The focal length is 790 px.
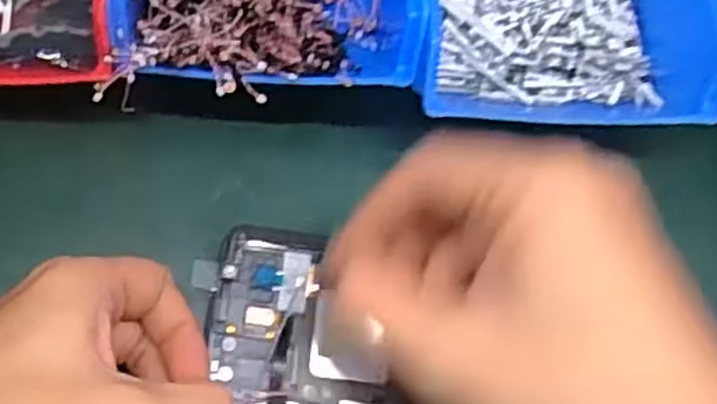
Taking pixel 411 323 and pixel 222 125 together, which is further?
pixel 222 125

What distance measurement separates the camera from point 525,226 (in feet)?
0.749

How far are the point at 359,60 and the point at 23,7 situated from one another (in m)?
0.150

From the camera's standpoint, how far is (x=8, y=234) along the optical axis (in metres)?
0.328

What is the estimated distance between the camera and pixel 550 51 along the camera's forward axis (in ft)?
1.235

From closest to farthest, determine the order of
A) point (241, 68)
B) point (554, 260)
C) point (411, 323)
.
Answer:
point (554, 260) → point (411, 323) → point (241, 68)

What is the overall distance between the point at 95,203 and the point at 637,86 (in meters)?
0.247

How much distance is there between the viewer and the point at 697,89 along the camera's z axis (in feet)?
1.139

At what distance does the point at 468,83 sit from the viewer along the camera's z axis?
368 millimetres

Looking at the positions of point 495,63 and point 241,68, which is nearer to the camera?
point 241,68

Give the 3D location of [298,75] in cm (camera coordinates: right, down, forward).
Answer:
(-2.4, -5.1, 31.2)

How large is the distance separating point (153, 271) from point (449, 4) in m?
0.190

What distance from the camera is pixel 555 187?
9.03 inches

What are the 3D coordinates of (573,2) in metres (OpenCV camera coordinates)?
(0.100, -0.095, 0.384)

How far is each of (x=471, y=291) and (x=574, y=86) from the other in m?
0.164

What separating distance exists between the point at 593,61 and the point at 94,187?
23.4 cm

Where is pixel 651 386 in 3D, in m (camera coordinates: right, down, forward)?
(0.073, 0.046, 0.221)

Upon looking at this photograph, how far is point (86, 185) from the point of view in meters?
0.341

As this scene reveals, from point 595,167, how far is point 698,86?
0.132 metres

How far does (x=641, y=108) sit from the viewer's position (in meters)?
0.367

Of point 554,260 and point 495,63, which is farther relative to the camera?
point 495,63

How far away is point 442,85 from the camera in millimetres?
368

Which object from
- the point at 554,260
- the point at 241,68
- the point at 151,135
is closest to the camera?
the point at 554,260
